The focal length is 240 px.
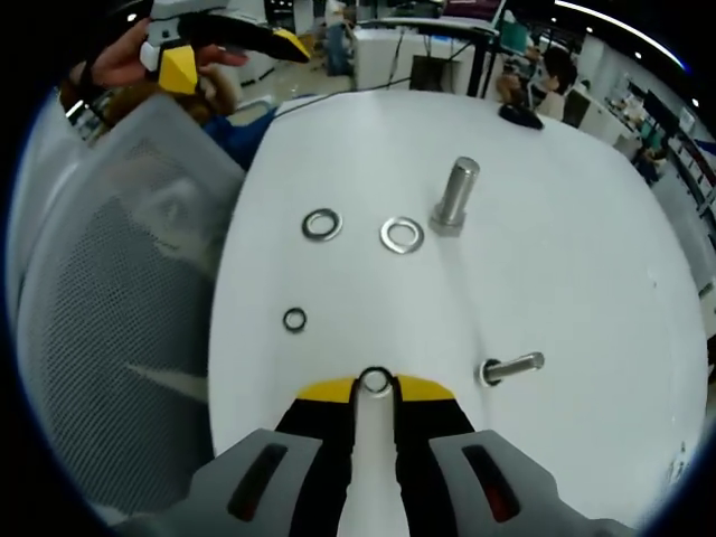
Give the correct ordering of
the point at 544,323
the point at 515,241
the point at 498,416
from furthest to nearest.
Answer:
the point at 515,241, the point at 544,323, the point at 498,416

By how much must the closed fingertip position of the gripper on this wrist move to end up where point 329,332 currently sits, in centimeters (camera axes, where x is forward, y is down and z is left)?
(3.1, -2.1, 2.9)

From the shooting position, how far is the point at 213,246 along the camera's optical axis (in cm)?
22.2

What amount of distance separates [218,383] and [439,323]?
168 mm

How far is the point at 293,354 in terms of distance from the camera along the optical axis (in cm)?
15.0

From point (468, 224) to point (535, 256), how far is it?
0.242 feet

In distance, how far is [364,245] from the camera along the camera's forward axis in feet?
0.622

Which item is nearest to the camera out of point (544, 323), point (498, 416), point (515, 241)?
point (498, 416)

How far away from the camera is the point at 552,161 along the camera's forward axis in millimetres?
265

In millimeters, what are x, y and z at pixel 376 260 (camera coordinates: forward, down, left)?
(183, -10, -8)

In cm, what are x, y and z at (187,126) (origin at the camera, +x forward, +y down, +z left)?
(16.2, -15.6, 19.1)

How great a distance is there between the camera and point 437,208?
185 mm

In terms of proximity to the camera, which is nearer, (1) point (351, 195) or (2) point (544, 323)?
(2) point (544, 323)

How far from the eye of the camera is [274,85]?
8.992 ft

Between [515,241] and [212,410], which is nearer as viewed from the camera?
[212,410]

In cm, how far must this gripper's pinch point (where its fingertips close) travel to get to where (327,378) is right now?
3.5

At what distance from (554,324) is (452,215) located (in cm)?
12.9

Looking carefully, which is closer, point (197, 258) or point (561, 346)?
point (561, 346)

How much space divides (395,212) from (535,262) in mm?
139

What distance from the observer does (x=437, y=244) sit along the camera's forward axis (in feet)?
0.618

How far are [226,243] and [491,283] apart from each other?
237 mm

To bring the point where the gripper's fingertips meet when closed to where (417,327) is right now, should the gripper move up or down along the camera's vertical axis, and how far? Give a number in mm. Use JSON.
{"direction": "up", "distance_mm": 25}

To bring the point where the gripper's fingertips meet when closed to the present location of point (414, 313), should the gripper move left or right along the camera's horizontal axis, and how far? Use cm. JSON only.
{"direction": "right", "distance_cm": 2.9}

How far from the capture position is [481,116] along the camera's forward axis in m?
0.321

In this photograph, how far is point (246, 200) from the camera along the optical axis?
22.3 centimetres

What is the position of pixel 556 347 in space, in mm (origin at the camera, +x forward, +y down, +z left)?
(141, 61, -155)
